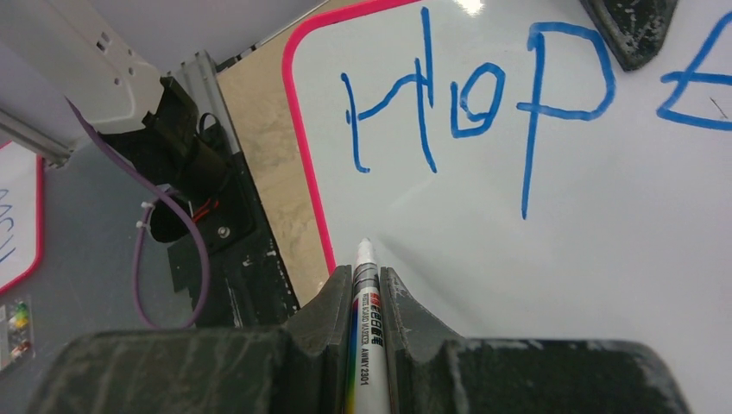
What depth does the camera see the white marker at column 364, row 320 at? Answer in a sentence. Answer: From where the picture was taken, the white marker at column 364, row 320 is about 10.5 cm away.
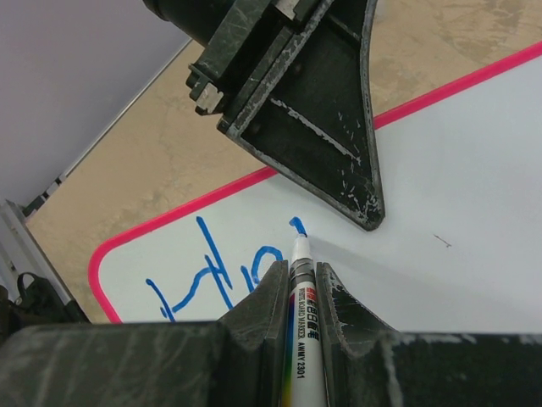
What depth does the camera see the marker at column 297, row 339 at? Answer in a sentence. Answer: From where the picture was taken, the marker at column 297, row 339 is about 9.2 cm away.
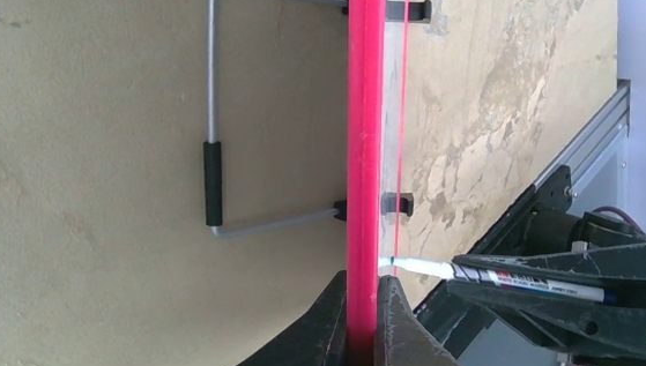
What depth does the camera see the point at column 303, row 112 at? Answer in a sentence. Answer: From where the picture was taken, the point at column 303, row 112 is about 35.0 cm away.
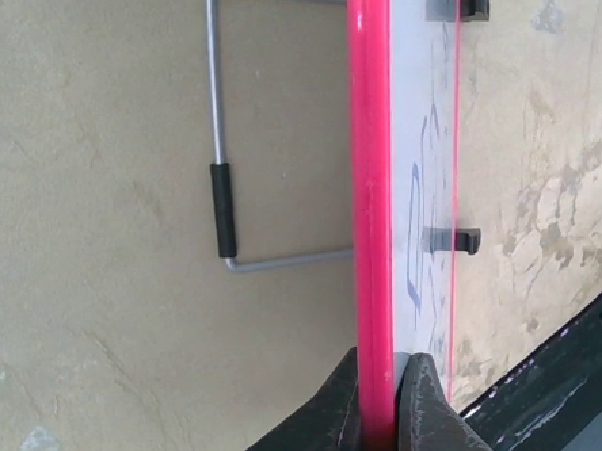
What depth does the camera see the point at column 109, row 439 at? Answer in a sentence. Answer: From where the picture was taken, the point at column 109, row 439 is about 33.9 cm away.
